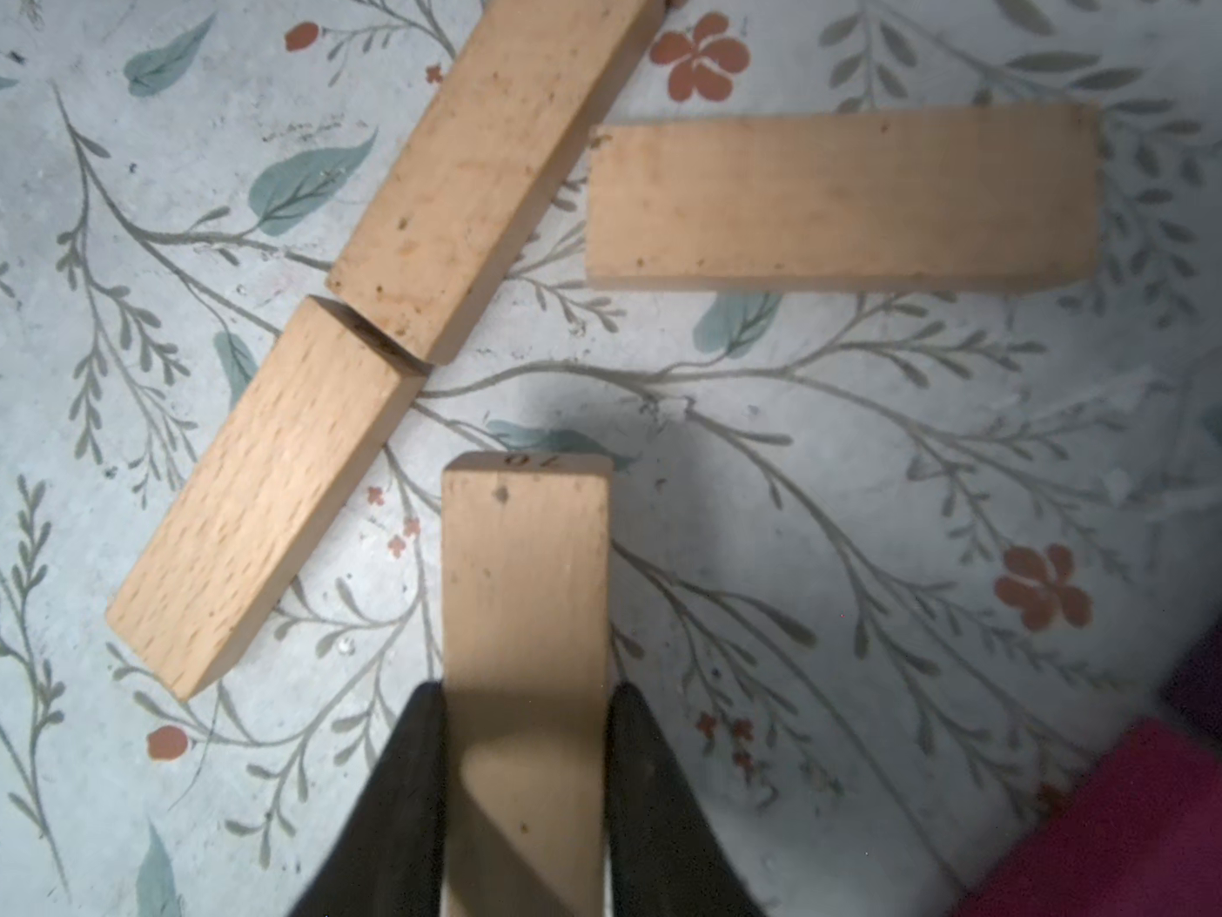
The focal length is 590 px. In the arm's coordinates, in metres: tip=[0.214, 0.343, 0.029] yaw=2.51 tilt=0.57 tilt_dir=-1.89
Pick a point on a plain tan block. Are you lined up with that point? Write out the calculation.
Plain tan block: at (526, 569)
Spot straight below the gripper: (537, 718)
Error right in the image ≈ 0.000 m
Error up in the image ≈ 0.025 m
Image right, in the arm's axes = (cos(yaw), sin(yaw)) = (cos(2.51), sin(2.51)) = (-0.807, 0.590)
Image up, in the arm's axes = (-sin(yaw), cos(yaw)) = (-0.590, -0.807)
Move = error right · image right + error up · image up = 0.000 · (-0.807, 0.590) + 0.025 · (-0.590, -0.807) = (-0.015, -0.020) m
New position = tip + move = (0.214, 0.343) + (-0.015, -0.020) = (0.199, 0.323) m
Distance to move = √((-0.015)² + (-0.020)²) = 0.025 m
Lined up (within 0.02 m)? 0.025 ≥ 0.02, so no
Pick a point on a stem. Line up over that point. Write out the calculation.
Stem: at (540, 376)
Spot straight below the gripper: (537, 718)
Error right in the image ≈ -0.003 m
Error up in the image ≈ 0.053 m
Image right, in the arm's axes = (cos(yaw), sin(yaw)) = (cos(2.51), sin(2.51)) = (-0.807, 0.590)
Image up, in the arm's axes = (-sin(yaw), cos(yaw)) = (-0.590, -0.807)
Move = error right · image right + error up · image up = -0.003 · (-0.807, 0.590) + 0.053 · (-0.590, -0.807) = (-0.029, -0.045) m
New position = tip + move = (0.214, 0.343) + (-0.029, -0.045) = (0.185, 0.298) m
Distance to move = √((-0.029)² + (-0.045)²) = 0.054 m
Already lined up (within 0.02 m)? 0.054 ≥ 0.02, so no
